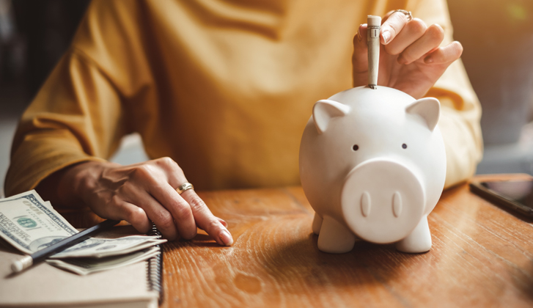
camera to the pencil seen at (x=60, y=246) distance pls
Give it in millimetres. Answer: 550mm
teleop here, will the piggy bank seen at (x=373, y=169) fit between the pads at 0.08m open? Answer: no
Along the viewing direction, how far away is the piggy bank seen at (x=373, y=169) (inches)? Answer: 20.1in
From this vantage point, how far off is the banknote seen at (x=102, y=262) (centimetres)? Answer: 52.7cm
